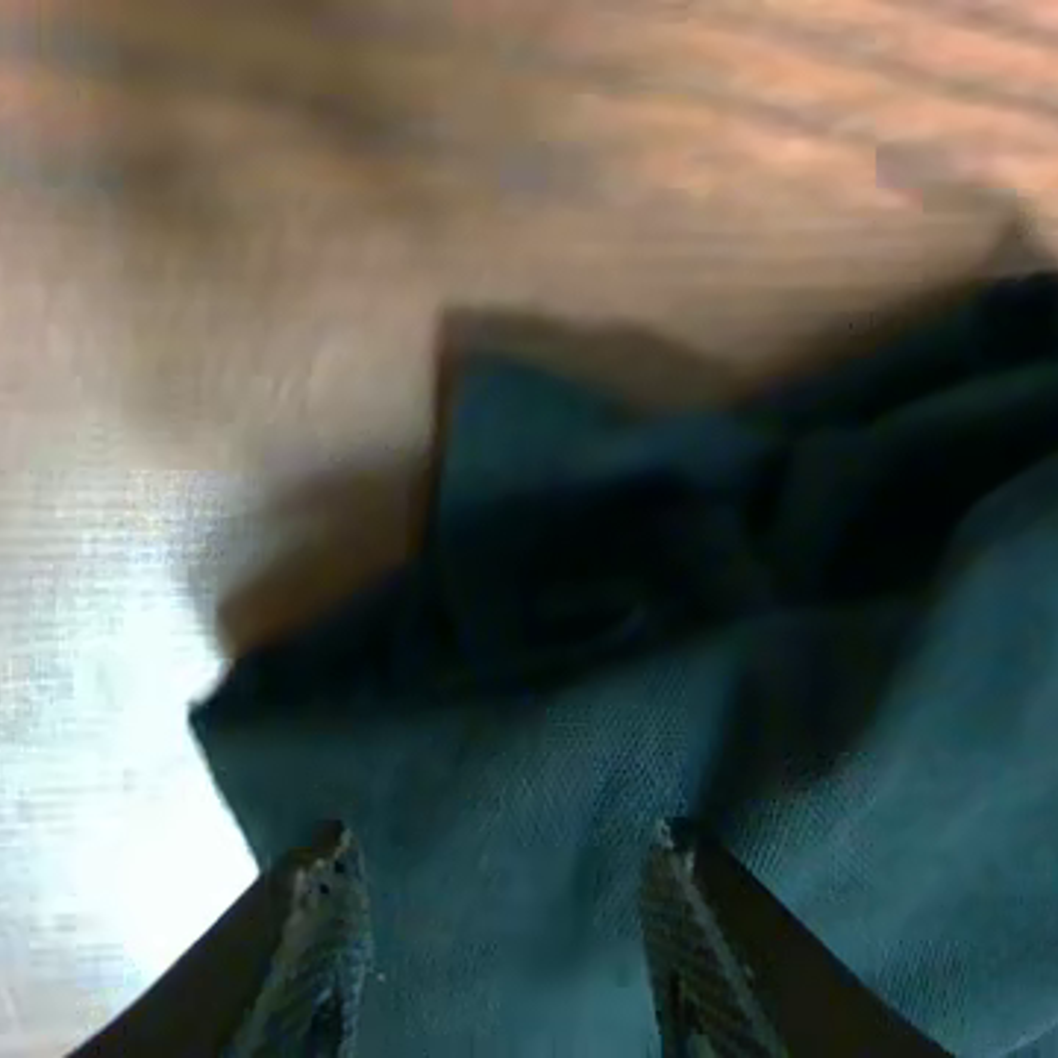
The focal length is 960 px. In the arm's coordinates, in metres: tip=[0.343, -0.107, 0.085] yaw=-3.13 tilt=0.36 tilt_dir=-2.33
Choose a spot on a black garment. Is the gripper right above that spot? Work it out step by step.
Black garment: at (971, 706)
Where the gripper would land: (378, 610)
Gap right in the picture ≈ 0.096 m
Gap up in the picture ≈ -0.009 m
Picture right, in the arm's axes = (cos(yaw), sin(yaw)) = (cos(-3.13), sin(-3.13)) = (-1.000, -0.012)
Picture up, in the arm's axes = (-sin(yaw), cos(yaw)) = (0.012, -1.000)
Move = gap right · picture right + gap up · picture up = 0.096 · (-1.000, -0.012) + (-0.009) · (0.012, -1.000) = (-0.096, 0.008) m
New position = tip + move = (0.343, -0.107) + (-0.096, 0.008) = (0.247, -0.099) m
Distance to move = √((-0.096)² + 0.008²) = 0.096 m
Lined up (within 0.02 m)? 0.096 ≥ 0.02, so no
